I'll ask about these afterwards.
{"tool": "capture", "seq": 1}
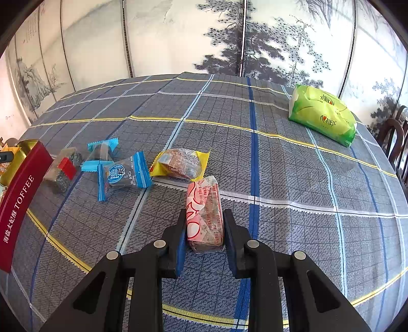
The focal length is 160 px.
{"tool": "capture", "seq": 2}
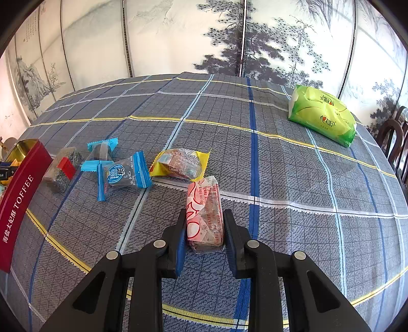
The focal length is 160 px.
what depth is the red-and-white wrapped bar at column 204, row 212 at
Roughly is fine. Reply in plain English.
Somewhere near 0.10 m.
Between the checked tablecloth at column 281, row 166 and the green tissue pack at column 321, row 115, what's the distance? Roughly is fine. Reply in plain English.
They're about 0.14 m apart.
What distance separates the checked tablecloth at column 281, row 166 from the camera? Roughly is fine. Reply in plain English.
Maybe 0.17 m.
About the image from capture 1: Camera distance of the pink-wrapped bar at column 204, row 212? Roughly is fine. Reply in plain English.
Somewhere near 0.10 m.
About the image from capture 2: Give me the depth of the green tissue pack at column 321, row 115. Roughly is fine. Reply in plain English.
0.20 m from the camera.
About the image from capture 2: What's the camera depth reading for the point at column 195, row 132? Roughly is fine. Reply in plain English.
About 0.21 m.
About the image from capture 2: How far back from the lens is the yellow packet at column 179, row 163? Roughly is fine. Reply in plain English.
It's 0.14 m away.
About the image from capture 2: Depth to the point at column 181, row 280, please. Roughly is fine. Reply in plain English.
Looks like 0.09 m.
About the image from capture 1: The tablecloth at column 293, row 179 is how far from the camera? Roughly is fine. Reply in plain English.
Somewhere near 0.15 m.
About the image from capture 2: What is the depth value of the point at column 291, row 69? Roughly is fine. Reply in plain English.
Roughly 0.46 m.
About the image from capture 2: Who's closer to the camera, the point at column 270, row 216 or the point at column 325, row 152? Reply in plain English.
The point at column 270, row 216 is in front.
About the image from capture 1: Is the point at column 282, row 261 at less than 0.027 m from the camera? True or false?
false
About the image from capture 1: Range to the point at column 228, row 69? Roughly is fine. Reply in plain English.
Roughly 0.52 m from the viewpoint.
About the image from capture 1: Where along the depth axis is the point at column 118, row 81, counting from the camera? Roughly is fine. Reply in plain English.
0.45 m from the camera.
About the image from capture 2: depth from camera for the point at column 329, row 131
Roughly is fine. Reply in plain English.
I'd estimate 0.20 m.
